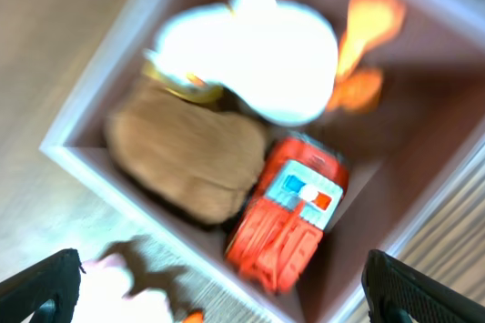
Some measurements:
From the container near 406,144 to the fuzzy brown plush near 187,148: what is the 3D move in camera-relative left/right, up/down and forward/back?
left by 16.4 centimetres, down by 0.5 centimetres, back by 3.7 centimetres

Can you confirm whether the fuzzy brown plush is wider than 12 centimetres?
no

